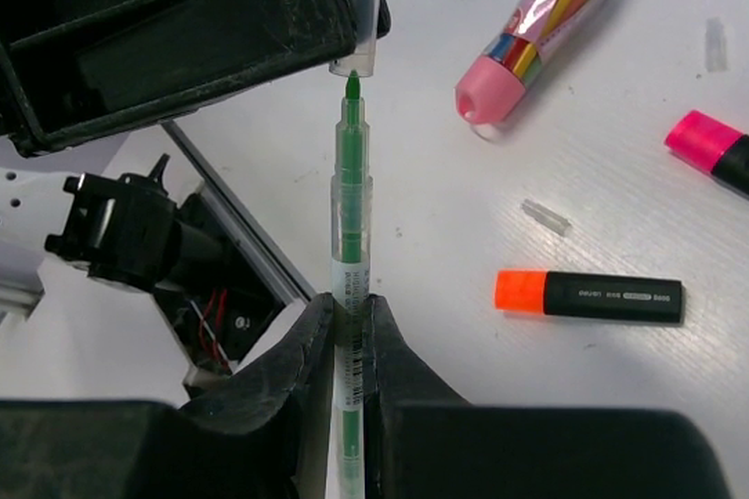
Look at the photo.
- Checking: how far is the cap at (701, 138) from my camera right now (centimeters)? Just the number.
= 30.3
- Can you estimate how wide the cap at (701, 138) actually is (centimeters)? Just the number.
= 3.0
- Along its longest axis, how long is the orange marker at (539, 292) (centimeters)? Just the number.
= 10.3
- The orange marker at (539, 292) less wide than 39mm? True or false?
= true
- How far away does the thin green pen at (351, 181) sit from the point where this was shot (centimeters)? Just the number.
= 12.7
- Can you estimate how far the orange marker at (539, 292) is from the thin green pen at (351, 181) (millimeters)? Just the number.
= 231
